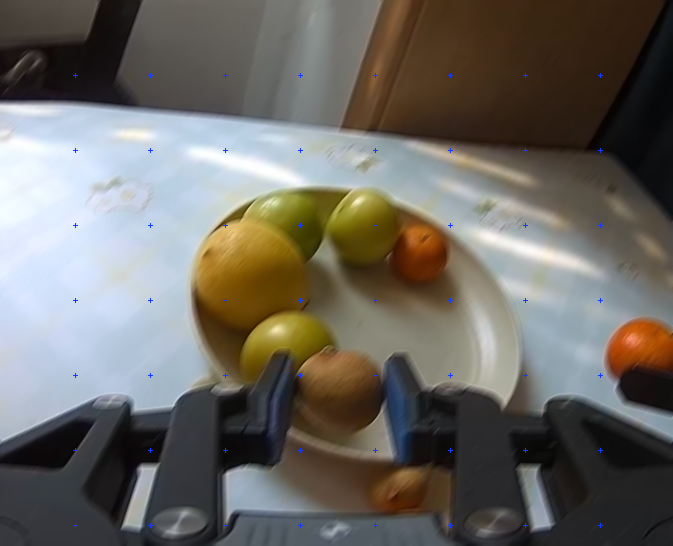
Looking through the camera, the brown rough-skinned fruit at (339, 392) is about 14.8 centimetres away.
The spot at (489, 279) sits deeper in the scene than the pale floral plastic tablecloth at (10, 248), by 6.0 centimetres.
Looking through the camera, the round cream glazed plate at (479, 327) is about 33.4 centimetres away.
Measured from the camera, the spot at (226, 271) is 25.7 centimetres away.
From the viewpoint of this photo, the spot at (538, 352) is 34.7 centimetres away.
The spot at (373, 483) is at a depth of 24.2 centimetres.
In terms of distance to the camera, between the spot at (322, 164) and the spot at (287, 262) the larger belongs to the spot at (322, 164).
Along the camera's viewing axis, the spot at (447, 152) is 50.5 centimetres out.
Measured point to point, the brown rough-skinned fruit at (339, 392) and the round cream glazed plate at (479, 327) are 20.8 centimetres apart.
